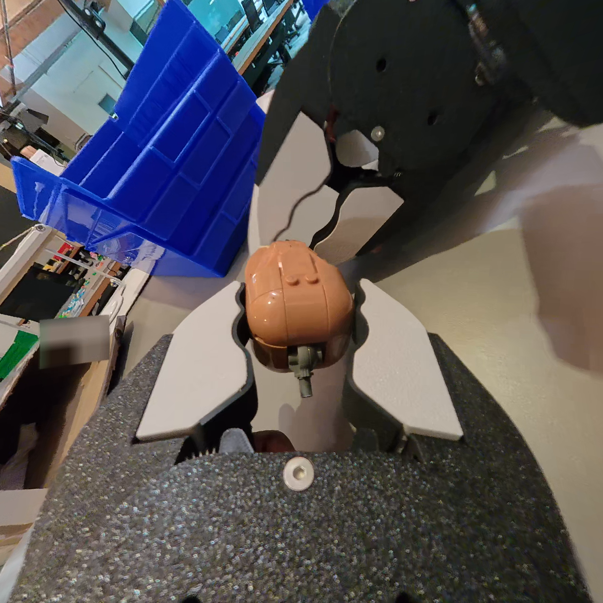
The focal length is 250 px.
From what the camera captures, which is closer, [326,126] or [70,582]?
[70,582]

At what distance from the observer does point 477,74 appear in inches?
3.95

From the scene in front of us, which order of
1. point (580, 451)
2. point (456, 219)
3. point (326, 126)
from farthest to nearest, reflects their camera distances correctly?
point (456, 219) > point (326, 126) > point (580, 451)

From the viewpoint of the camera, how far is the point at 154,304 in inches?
15.68

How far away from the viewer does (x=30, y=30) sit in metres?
4.471

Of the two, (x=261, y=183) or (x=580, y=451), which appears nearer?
(x=580, y=451)

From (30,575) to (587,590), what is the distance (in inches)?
5.41

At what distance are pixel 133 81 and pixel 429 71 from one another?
41.0 cm

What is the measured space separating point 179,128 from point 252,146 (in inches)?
3.53

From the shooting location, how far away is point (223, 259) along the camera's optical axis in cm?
29.4

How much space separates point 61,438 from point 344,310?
479 millimetres

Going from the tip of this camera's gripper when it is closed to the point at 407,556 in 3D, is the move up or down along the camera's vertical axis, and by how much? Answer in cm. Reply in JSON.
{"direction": "down", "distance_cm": 5.0}

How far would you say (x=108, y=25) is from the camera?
4.794 meters

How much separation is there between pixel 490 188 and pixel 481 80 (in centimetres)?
6.9

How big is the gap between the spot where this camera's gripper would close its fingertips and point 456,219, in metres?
0.106

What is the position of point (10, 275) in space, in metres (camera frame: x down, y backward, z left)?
(-0.043, -0.423, 0.487)

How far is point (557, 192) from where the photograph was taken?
13.0 centimetres

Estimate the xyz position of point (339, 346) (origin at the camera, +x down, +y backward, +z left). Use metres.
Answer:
(0.019, -0.108, -0.016)

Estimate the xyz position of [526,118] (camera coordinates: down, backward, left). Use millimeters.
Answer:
(-116, -160, -143)

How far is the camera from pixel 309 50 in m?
0.102

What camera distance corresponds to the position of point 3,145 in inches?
47.68

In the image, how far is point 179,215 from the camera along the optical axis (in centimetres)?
23.9

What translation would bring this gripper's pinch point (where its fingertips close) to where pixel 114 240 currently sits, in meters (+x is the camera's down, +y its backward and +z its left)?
(-0.061, -0.149, 0.216)

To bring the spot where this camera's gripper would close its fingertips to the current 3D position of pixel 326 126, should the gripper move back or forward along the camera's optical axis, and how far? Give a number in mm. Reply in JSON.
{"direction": "back", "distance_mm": 23}

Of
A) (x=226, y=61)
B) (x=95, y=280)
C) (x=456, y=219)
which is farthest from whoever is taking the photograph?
(x=95, y=280)

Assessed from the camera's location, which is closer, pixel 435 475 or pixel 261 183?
pixel 435 475

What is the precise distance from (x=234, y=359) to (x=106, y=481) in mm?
39
